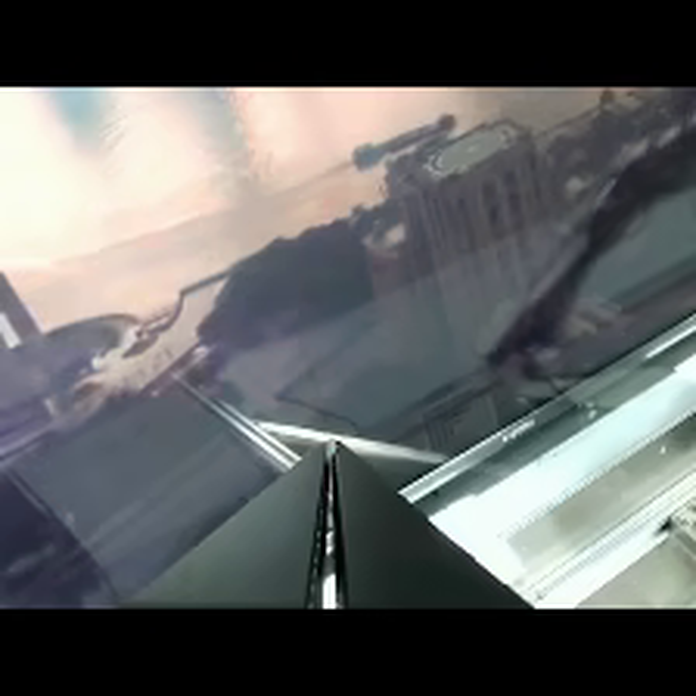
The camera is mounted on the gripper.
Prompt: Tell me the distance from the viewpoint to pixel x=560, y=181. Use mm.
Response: Around 480 millimeters.

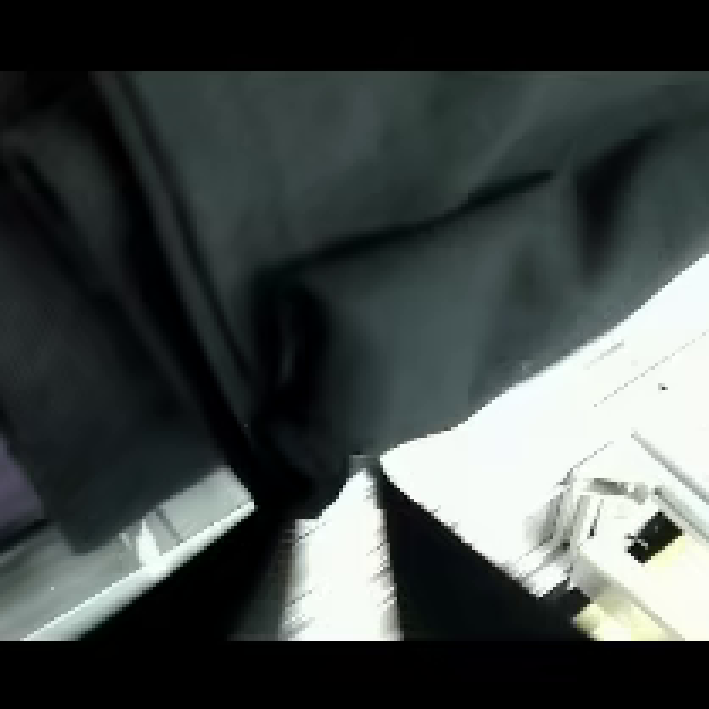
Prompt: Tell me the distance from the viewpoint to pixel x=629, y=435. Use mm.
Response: Around 397 millimeters.

